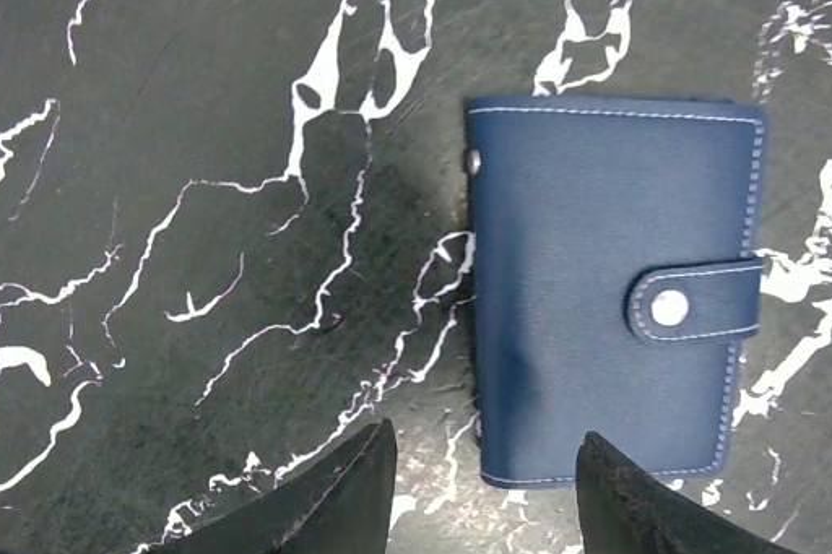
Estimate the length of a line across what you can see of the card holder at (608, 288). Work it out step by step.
Real size ≈ 7.8 cm
Opposite edges: (475, 293), (759, 293)
Size in the image = 759 − 475 = 284 px
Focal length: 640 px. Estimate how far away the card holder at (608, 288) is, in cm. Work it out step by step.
Distance = focal length × real size ÷ size in the image = 640 × 7.8 ÷ 284 = 17.6 cm
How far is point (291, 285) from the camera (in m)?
0.178
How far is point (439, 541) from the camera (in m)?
0.205
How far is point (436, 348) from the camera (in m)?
0.187
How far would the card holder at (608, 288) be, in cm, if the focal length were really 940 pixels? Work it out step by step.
Distance = focal length × real size ÷ size in the image = 940 × 7.8 ÷ 284 = 25.8 cm
